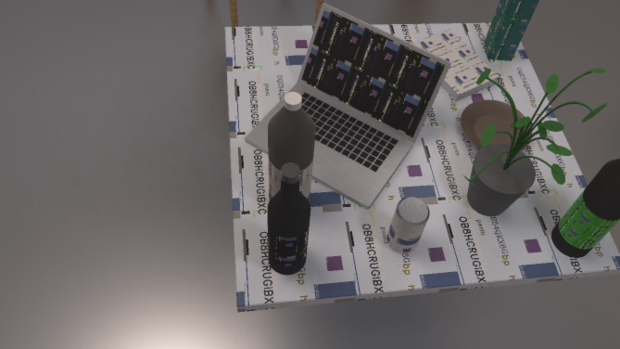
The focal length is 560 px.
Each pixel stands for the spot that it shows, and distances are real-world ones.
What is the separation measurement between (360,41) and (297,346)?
93.4 centimetres

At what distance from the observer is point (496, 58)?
4.965 ft

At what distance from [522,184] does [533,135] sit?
11.7 cm

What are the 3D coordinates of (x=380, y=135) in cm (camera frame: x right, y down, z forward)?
(16.7, -9.1, 132.1)

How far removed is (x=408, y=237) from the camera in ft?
3.59

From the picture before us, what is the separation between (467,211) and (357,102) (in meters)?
0.37

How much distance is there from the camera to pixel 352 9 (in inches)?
104.27

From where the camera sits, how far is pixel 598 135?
2.27 meters

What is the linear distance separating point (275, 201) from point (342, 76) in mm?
501

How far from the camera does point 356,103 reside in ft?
4.44

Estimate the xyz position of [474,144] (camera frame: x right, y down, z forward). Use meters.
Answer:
(0.398, -0.073, 1.339)

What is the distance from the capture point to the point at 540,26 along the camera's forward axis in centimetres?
266.3

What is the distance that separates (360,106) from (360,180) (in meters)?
0.21

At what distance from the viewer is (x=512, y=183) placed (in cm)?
112.8

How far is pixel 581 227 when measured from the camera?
1092mm

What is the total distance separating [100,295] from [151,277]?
0.511 ft

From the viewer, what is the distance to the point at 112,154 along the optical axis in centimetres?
208.8

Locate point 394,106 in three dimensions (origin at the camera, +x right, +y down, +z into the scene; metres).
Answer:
(0.199, -0.160, 1.311)
